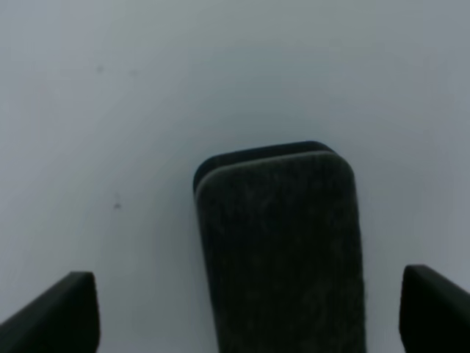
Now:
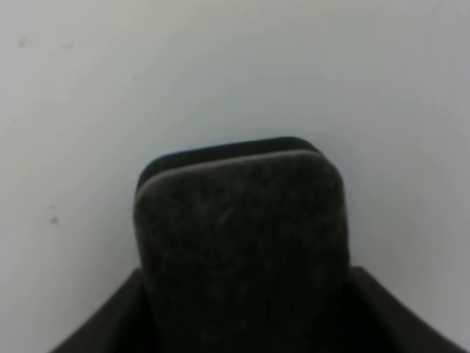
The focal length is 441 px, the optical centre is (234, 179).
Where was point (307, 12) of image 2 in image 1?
[314, 46]
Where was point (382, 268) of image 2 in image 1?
[373, 249]
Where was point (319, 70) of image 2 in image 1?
[324, 91]
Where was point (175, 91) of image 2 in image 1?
[213, 106]
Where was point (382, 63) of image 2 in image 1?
[372, 85]
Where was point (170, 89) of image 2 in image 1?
[208, 104]
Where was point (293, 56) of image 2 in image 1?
[303, 79]
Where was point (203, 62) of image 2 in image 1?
[234, 84]
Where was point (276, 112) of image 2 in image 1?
[290, 122]
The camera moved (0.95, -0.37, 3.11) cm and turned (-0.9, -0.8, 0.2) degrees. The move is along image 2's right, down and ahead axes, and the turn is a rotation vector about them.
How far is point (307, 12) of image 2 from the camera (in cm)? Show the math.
Same point in image 1: (314, 46)
Lens distortion: small
With the camera's turn undone = (314, 46) rotated by (0.9, 0.8, -0.2) degrees = (320, 38)
Shift in y = 38 - 12 = 26 px
Pixels from centre = 38 - 179 = -141 px
Depth = (focal length * move down - pixels from centre * move ahead) / shift = (441 * (-0.37) - (-141) * 3.11) / 26 = (-163.17 - (-438.51)) / 26 = 275.34 / 26 = 10.6 cm
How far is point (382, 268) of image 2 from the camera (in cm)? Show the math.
Same point in image 1: (373, 249)
Lens distortion: small
With the camera's turn undone = (373, 249) rotated by (0.9, 0.8, -0.2) degrees = (380, 242)
Shift in y = 242 - 268 = -26 px
Pixels from centre = 242 - 179 = 63 px
Depth = (focal length * move down - pixels from centre * move ahead) / shift = (441 * (-0.37) - 63 * 3.11) / (-26) = (-163.17 - 195.93) / (-26) = -359.1 / (-26) = 13.8 cm
